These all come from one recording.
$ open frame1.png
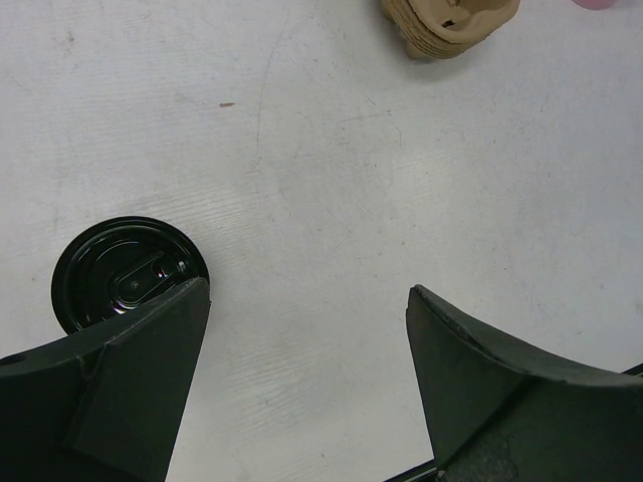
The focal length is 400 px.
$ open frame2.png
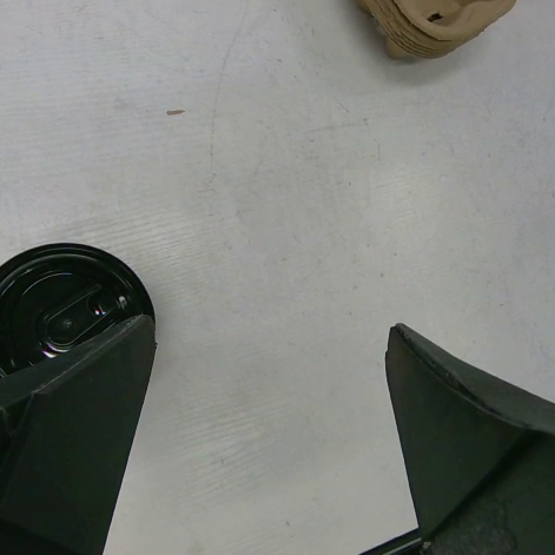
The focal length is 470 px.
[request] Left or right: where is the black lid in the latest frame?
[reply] left
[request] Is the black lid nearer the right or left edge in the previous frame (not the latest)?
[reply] left
